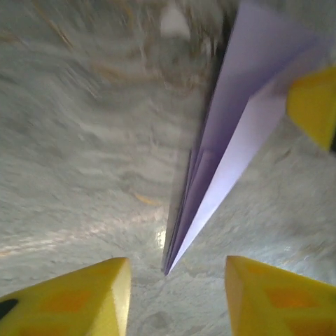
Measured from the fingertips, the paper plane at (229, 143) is 5 inches away.
